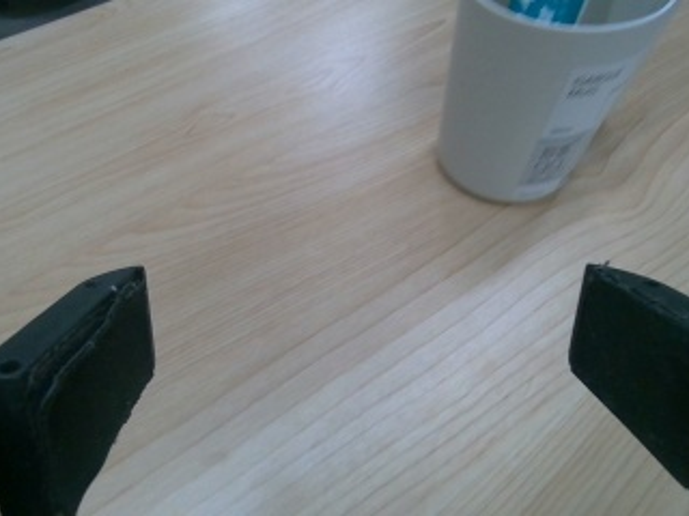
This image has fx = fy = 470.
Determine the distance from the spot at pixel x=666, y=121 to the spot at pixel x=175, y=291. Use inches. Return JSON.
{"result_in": 11.2}
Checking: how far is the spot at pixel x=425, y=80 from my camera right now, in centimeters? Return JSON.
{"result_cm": 30.0}
